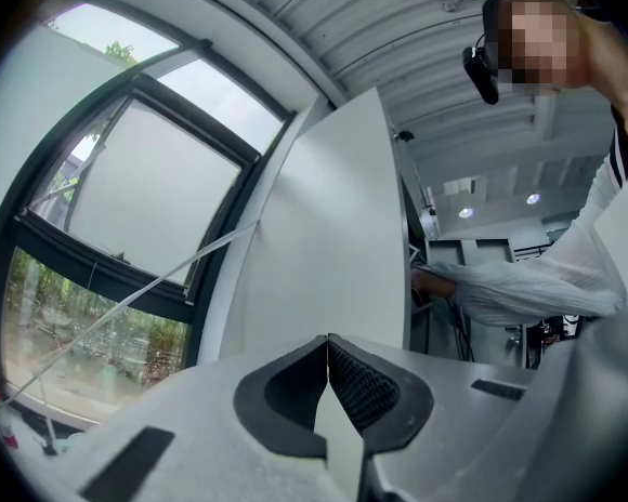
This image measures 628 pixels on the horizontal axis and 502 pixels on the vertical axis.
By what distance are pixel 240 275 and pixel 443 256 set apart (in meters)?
0.552

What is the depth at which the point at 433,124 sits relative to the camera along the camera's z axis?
117.2 centimetres

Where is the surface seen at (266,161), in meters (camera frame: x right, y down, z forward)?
(-0.274, -0.516, 0.865)

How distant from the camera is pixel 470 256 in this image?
0.318 m

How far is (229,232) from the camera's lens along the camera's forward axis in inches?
26.46

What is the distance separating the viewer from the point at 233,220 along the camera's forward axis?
2.279ft

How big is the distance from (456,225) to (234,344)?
3898mm

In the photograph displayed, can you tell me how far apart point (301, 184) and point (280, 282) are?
0.257 m

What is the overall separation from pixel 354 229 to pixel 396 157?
16.9 centimetres

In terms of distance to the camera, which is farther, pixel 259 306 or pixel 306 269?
pixel 259 306

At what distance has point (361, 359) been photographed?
7.0 cm

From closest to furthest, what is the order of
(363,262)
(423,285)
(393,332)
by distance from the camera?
(393,332), (363,262), (423,285)

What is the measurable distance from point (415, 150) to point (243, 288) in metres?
2.131

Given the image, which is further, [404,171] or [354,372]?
[404,171]

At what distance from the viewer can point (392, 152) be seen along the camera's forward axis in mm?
229

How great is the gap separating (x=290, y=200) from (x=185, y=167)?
2.274ft

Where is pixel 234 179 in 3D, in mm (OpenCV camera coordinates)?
(-451, -408, 839)

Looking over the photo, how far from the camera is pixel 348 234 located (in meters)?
0.222

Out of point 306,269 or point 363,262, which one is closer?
point 363,262

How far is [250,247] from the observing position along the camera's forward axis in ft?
1.518

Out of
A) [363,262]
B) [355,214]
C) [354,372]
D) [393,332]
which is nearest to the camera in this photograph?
[354,372]

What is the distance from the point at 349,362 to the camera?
0.255 ft

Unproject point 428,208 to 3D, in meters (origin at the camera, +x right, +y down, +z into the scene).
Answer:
(0.403, -0.154, 0.498)
